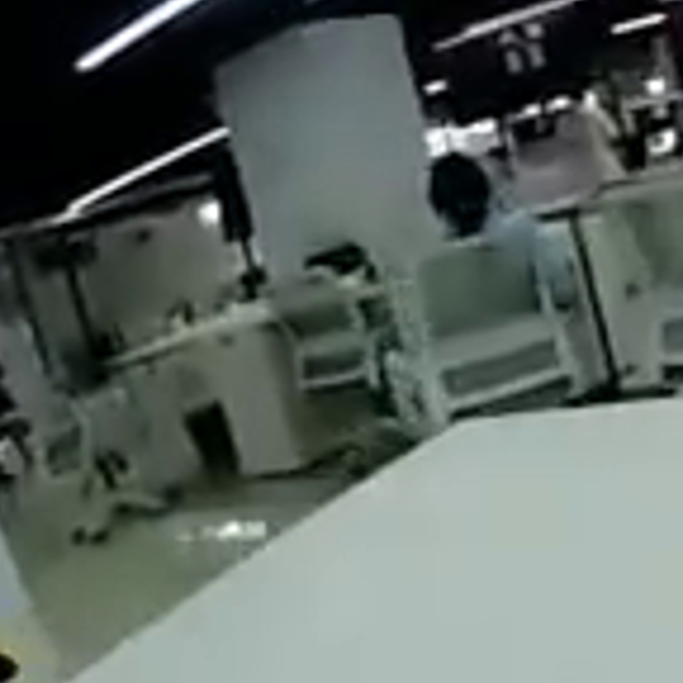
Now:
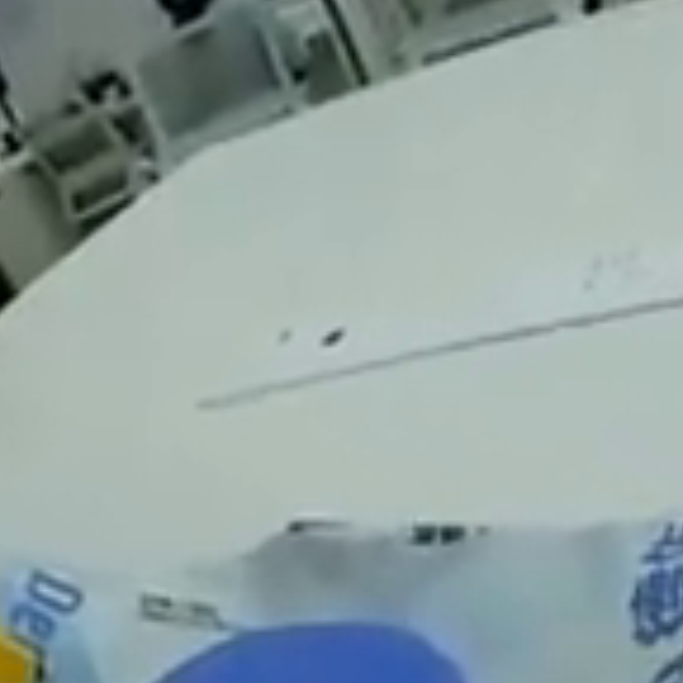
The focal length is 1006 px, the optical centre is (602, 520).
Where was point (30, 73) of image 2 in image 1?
[278, 222]
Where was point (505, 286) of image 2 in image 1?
out of view
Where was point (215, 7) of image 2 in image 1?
[488, 229]
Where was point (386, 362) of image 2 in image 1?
out of view
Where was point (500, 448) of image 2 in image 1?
out of view
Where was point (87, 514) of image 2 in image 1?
out of view
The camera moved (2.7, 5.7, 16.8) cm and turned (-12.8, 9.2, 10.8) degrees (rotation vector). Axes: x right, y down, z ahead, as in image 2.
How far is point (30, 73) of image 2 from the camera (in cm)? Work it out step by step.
Match in image 1: (278, 222)
Lens distortion: too large to triangulate
Depth by eye ≈ 448.2 cm
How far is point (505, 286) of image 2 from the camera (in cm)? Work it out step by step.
Match in image 1: out of view, so can't triangulate
Depth by eye ≈ 35.7 cm
